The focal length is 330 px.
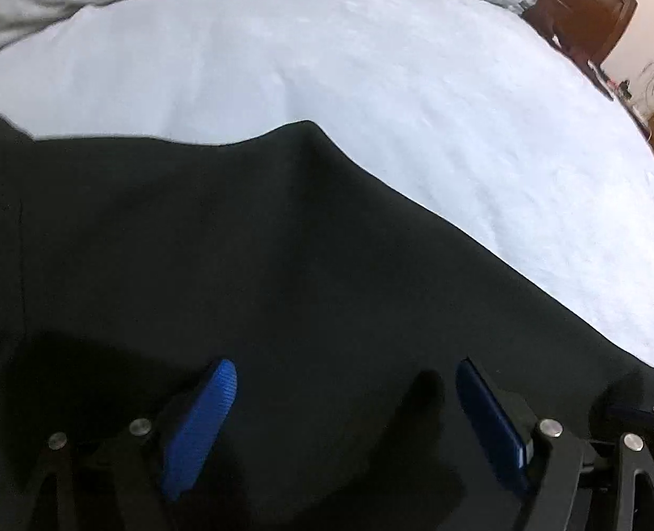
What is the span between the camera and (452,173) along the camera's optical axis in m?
0.224

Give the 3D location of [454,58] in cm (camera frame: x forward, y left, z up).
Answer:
(36.3, -17.3, 29.6)

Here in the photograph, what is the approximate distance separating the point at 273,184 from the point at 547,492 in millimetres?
175

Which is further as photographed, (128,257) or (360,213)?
(360,213)

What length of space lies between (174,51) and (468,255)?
0.285 metres

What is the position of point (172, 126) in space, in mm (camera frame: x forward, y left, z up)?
(174, 98, 88)

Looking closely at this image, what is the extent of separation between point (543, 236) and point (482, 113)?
158mm

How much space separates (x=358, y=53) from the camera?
0.284 m

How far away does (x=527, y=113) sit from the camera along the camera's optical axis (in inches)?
13.62

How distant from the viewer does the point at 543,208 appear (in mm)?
245

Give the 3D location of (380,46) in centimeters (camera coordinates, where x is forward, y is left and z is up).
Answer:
(31.0, -5.7, 25.5)

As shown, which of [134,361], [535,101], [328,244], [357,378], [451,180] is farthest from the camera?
[535,101]

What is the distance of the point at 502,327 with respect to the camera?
6.48 inches

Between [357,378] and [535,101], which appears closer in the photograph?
[357,378]

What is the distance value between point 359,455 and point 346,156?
0.554ft

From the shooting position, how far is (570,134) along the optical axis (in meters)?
0.374

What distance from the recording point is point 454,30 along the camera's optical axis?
0.448 meters

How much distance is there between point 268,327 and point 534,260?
0.196 meters

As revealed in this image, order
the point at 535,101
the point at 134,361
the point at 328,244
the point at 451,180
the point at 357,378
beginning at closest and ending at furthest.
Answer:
the point at 134,361, the point at 357,378, the point at 328,244, the point at 451,180, the point at 535,101

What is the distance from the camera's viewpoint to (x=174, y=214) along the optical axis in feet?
0.488

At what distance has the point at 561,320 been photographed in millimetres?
178

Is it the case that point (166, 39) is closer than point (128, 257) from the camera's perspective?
No

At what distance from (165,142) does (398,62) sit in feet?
0.861
